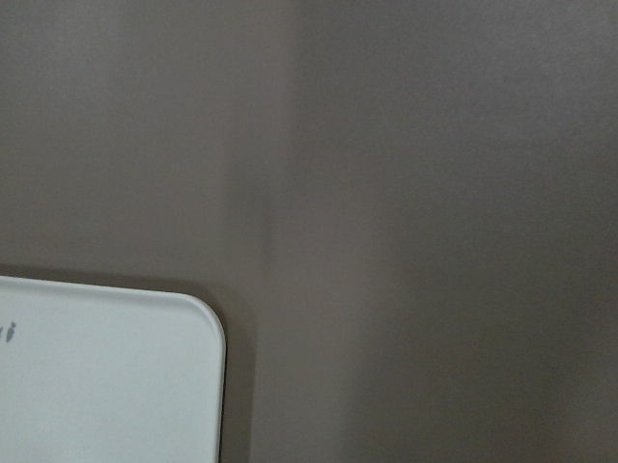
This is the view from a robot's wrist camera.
What's the distance from my viewpoint to point (304, 40)? -> 287 mm
I want to know how far point (539, 254) is from the camera. -> 236 mm
i need the depth for point (93, 373) -> 325 mm
What's the camera's distance to point (134, 145)? -> 328 mm
What distance is point (178, 352) from the camera at? -> 303 mm
Looking at this photo, what's the depth of point (169, 228)? -> 314 mm
